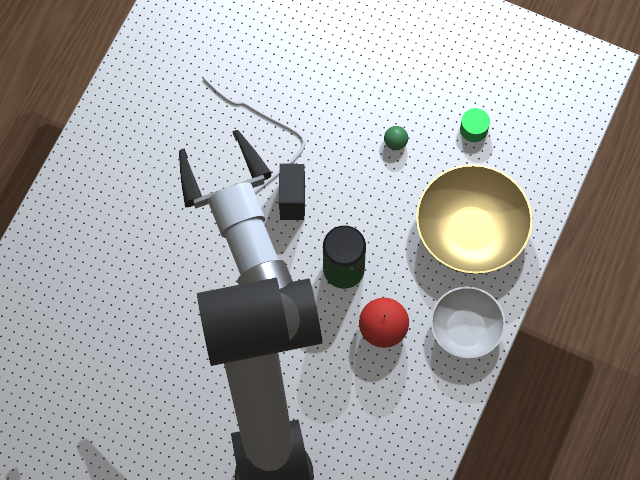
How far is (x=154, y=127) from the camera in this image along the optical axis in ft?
8.294

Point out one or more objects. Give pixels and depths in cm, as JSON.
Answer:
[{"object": "can", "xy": [344, 256], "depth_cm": 232.3}]

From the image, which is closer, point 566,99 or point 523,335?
point 566,99

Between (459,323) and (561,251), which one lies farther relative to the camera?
(561,251)

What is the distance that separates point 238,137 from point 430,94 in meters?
0.523

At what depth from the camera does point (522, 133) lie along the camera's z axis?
8.264ft

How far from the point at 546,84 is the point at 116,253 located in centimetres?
76.2

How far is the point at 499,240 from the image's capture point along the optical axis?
2453mm

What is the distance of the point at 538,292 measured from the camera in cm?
321.0

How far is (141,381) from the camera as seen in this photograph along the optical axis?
7.832 ft

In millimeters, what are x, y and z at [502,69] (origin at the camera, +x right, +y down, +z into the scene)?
(305, -285, 2557)

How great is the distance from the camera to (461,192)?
8.117 feet

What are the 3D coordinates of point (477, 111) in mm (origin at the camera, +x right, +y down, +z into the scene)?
(256, -209, 2495)

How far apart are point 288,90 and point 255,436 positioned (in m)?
0.719

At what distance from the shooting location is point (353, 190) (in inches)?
97.98

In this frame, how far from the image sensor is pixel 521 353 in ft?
10.391

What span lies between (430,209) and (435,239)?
5.0cm

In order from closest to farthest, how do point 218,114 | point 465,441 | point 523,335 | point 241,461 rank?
point 241,461 < point 465,441 < point 218,114 < point 523,335
